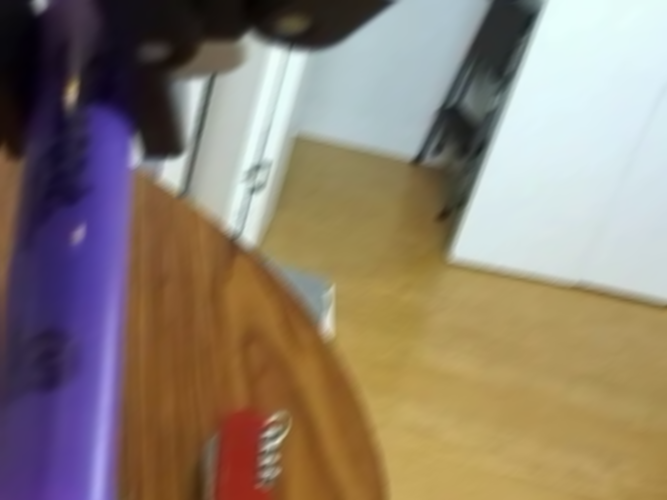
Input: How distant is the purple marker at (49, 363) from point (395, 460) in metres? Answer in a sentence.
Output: Point (395, 460) and the purple marker at (49, 363) are 1.755 m apart.
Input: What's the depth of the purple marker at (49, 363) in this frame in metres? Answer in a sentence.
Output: The picture puts the purple marker at (49, 363) at a depth of 0.123 m.
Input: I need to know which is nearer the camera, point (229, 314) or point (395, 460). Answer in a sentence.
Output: Out of point (229, 314) and point (395, 460), closest to the camera is point (229, 314).
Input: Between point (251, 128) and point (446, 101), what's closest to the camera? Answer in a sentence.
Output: In this photo, of point (251, 128) and point (446, 101), the one closer to the camera is point (251, 128).
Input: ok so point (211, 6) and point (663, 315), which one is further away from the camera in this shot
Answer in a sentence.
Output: Between point (211, 6) and point (663, 315), the one lying at greater depth is point (663, 315).
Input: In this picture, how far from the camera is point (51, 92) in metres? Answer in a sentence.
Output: Point (51, 92) has a depth from the camera of 0.143 m.
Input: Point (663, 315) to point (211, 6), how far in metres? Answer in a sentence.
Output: Between point (663, 315) and point (211, 6), the distance is 2.711 m.
